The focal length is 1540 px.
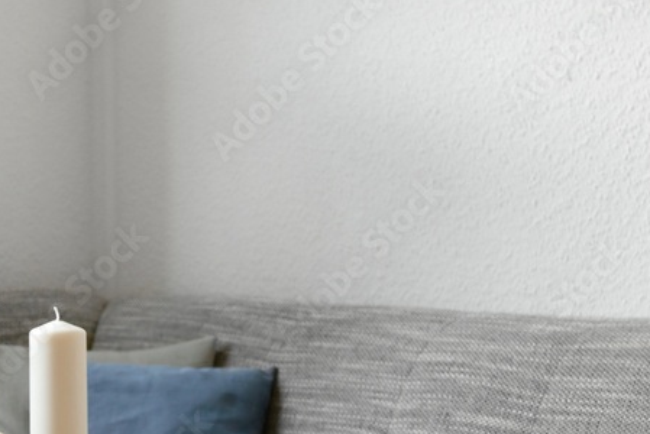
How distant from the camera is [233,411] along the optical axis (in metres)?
2.52

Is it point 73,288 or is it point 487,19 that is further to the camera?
point 73,288

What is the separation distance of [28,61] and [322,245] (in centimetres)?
80

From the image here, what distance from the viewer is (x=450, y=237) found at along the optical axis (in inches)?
109

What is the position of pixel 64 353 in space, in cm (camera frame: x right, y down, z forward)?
(-25, 13, 147)

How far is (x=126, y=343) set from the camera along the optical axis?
284 cm

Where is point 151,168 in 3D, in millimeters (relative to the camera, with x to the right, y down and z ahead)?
(-372, -104, 3291)

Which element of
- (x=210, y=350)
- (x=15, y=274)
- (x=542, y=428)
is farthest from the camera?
(x=15, y=274)

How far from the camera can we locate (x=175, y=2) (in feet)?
10.6

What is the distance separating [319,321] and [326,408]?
18cm

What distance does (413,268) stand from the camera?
2823 mm

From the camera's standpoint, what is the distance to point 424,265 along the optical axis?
110 inches

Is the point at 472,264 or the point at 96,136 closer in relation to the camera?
the point at 472,264

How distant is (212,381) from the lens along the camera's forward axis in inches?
100

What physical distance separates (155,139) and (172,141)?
5cm

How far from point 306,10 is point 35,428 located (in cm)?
165

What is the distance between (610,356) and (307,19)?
3.39 ft

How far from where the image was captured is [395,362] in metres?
2.50

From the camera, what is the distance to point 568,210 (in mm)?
2618

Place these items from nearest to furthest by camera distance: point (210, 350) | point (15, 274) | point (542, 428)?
point (542, 428) → point (210, 350) → point (15, 274)

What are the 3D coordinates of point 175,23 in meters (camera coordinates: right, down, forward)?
(-0.31, -0.41, 3.24)

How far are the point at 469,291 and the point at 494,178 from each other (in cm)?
20

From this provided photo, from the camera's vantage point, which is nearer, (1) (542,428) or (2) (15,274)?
(1) (542,428)
